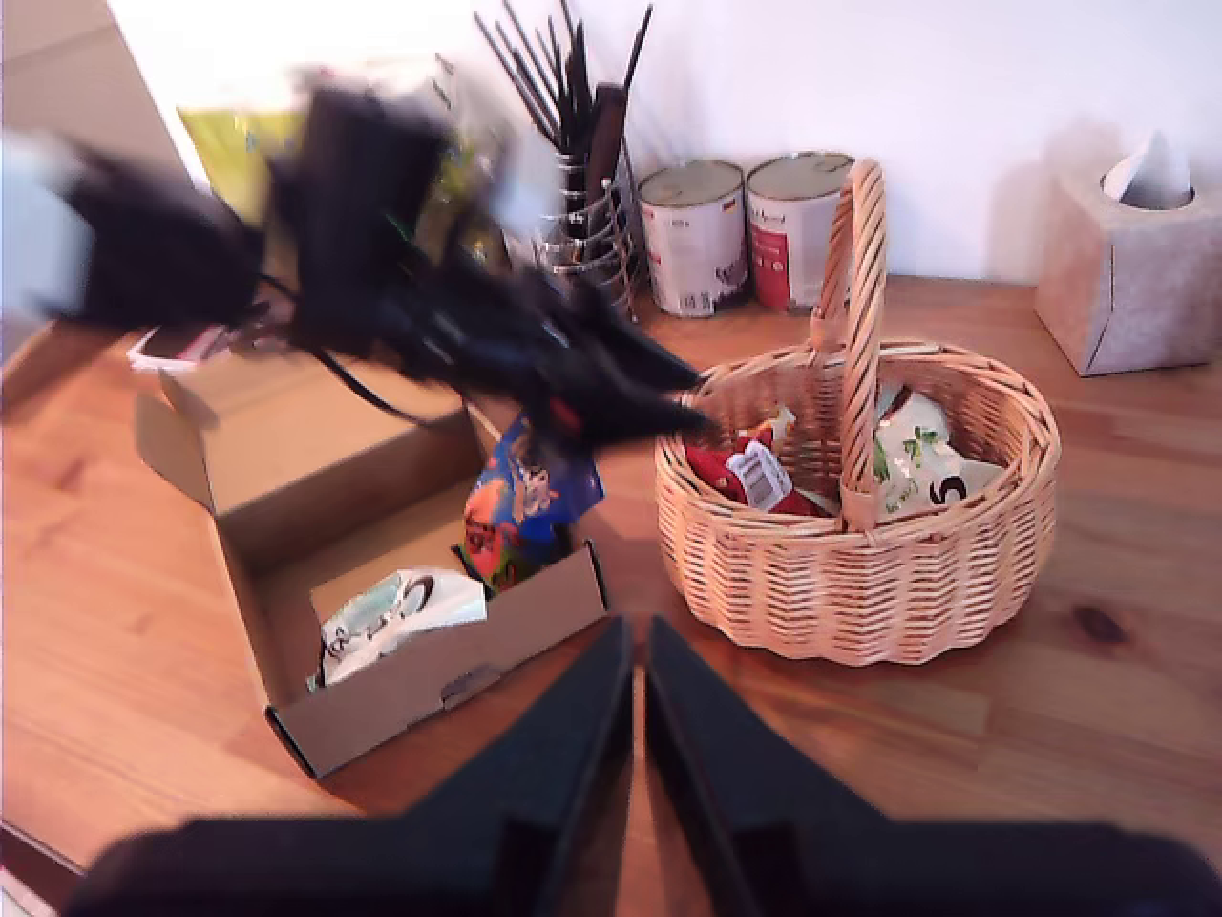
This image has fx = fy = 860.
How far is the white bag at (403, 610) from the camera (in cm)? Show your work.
Real size ≈ 9.3 cm
Opposite edges: (324, 645), (475, 580)
Size in the image = sqrt((475 - 324)^2 + (645 - 580)^2) = 164 px
Distance from the camera = focal length * real size / size in the image = 860 * 9.3 / 164 = 48.8 cm
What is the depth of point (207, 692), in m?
0.56
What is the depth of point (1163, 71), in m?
0.65
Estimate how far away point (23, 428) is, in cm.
86.7
